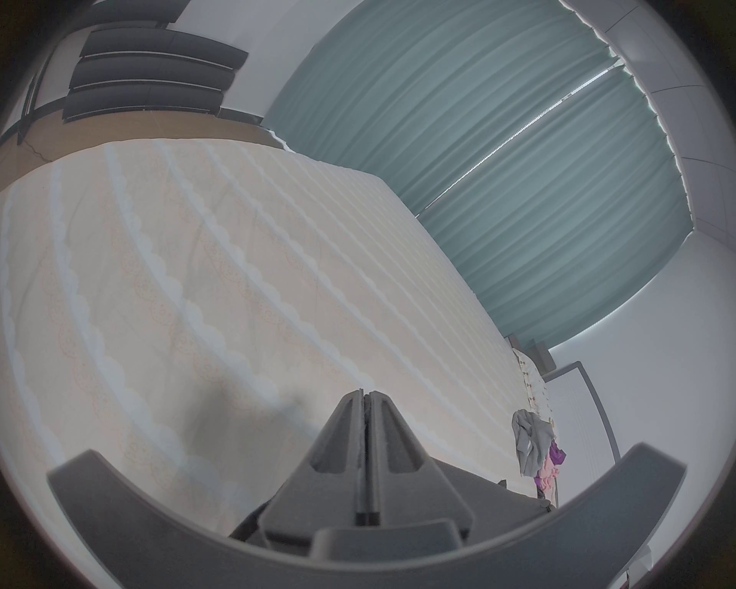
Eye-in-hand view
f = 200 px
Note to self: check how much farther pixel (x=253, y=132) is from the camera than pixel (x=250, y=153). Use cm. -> approx. 100.0 centimetres
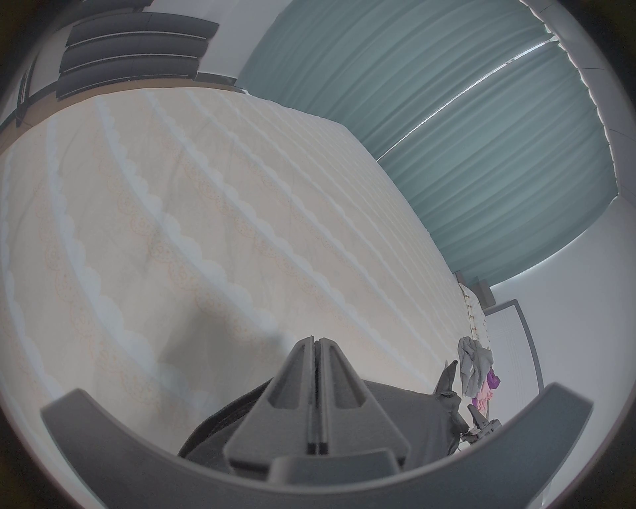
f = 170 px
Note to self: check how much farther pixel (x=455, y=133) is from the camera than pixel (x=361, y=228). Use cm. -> approx. 53.1 centimetres
